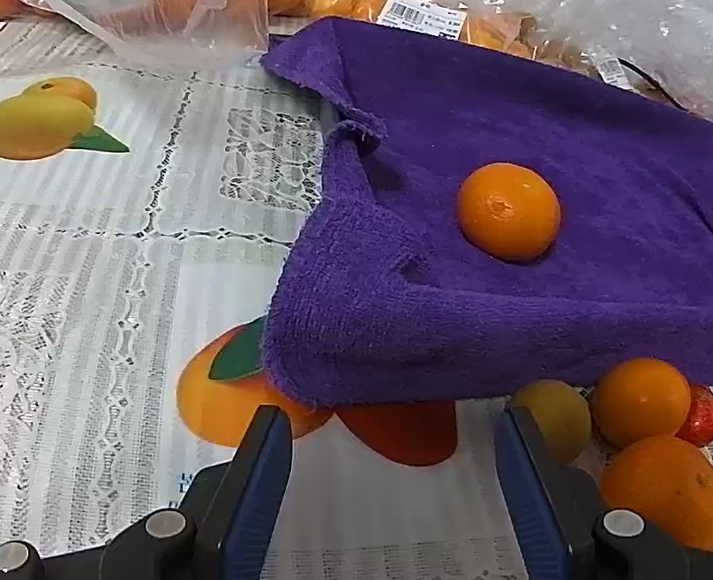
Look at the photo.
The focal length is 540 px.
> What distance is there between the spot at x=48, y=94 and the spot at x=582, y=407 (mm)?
about 264 mm
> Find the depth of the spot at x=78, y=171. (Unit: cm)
about 19.7 cm
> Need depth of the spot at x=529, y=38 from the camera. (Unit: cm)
about 37.6 cm
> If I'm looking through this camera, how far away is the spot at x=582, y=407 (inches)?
about 5.8 in
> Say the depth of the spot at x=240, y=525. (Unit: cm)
about 8.1 cm
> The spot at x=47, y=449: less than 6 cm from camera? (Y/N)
N
